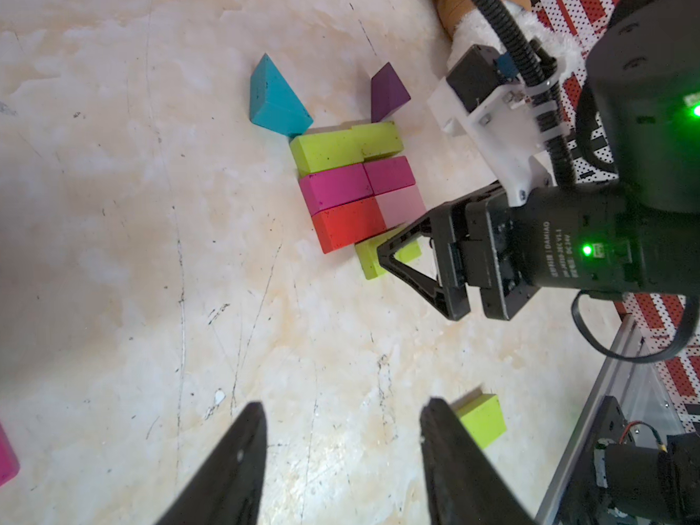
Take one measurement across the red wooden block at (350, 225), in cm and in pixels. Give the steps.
True size ≈ 2.9 cm
Edges: (343, 205), (356, 242)
Apparent size = √((356 − 343)² + (242 − 205)²) = 39 px
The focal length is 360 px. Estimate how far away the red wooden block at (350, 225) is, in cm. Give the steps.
Distance from the camera = focal length × true size / apparent size = 360 × 2.9 / 39 = 26.8 cm
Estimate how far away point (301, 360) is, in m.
0.241
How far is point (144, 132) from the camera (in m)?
0.223
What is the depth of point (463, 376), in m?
0.328
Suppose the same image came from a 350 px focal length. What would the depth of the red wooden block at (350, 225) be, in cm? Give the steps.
Distance from the camera = focal length × true size / apparent size = 350 × 2.9 / 39 = 26.0 cm
